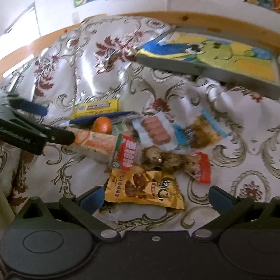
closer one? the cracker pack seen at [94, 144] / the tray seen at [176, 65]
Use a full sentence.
Out of the cracker pack seen at [94, 144] and the tray seen at [176, 65], closest to the camera is the cracker pack.
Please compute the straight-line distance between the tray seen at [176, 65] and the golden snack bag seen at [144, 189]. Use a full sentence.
The Euclidean distance from the tray seen at [176, 65] to the golden snack bag seen at [144, 189] measures 26.7 cm.
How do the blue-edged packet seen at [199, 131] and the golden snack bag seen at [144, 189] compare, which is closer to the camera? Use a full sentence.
Of the blue-edged packet seen at [199, 131] and the golden snack bag seen at [144, 189], the lower depth value goes to the golden snack bag.
